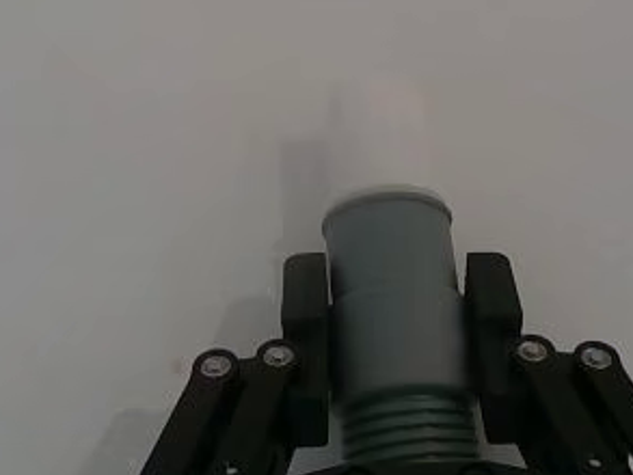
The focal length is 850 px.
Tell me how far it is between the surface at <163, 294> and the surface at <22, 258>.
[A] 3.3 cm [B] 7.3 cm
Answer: [A] 3.3 cm
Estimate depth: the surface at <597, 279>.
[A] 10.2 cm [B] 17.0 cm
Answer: [B] 17.0 cm
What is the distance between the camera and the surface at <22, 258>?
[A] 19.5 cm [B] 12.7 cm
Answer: [A] 19.5 cm
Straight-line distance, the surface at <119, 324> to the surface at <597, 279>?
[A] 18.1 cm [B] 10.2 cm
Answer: [B] 10.2 cm
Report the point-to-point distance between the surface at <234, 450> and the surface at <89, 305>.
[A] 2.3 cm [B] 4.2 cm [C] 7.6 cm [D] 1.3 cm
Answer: [C] 7.6 cm
